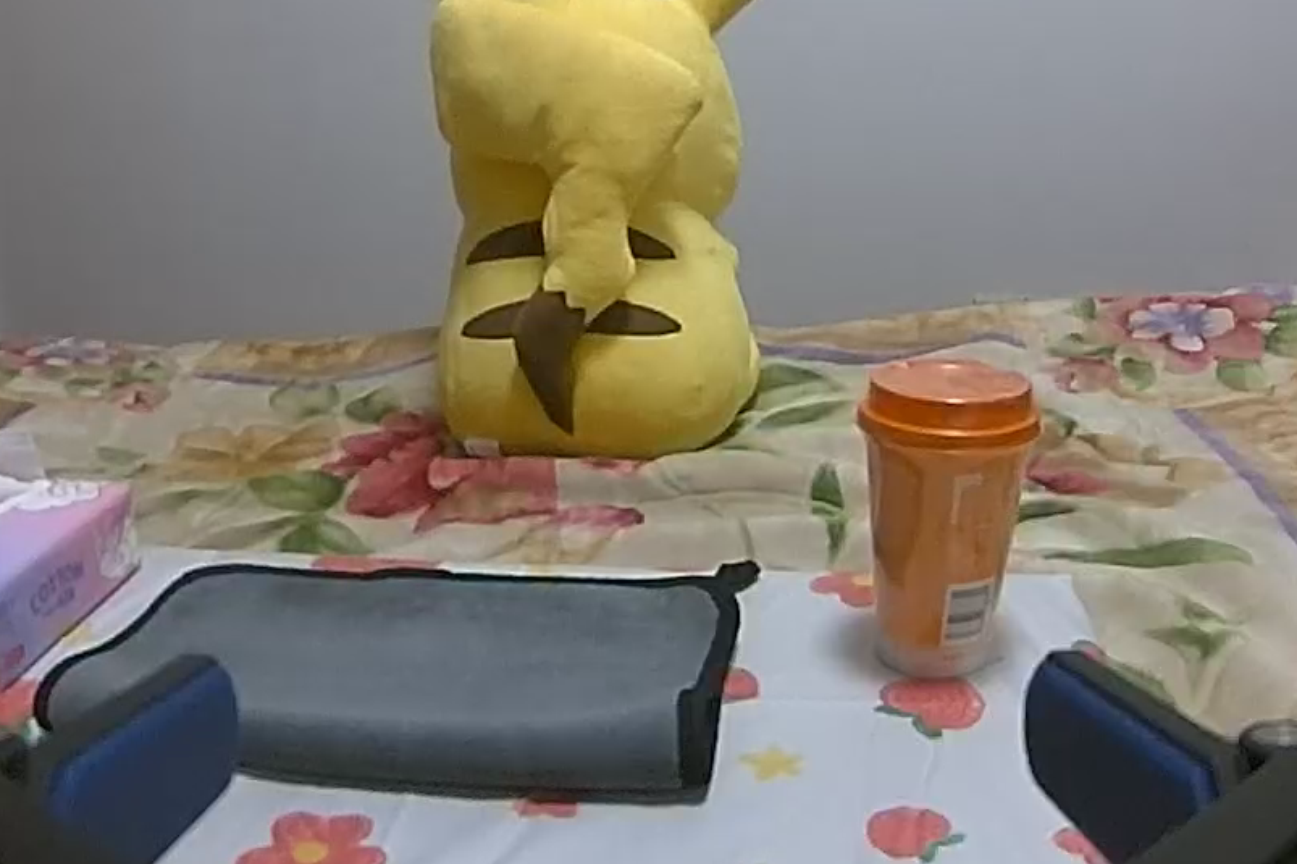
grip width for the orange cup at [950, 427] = 0.065 m
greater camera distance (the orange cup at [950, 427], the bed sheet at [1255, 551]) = the bed sheet
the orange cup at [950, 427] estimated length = 0.145 m
